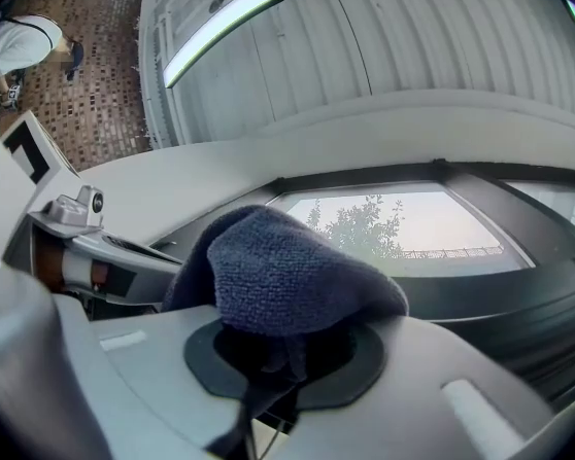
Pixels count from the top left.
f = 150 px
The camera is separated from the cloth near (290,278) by 61mm.
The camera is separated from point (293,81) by 855mm.
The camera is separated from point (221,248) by 73mm.
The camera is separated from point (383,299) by 69mm.
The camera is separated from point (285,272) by 62mm.
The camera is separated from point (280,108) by 999mm.
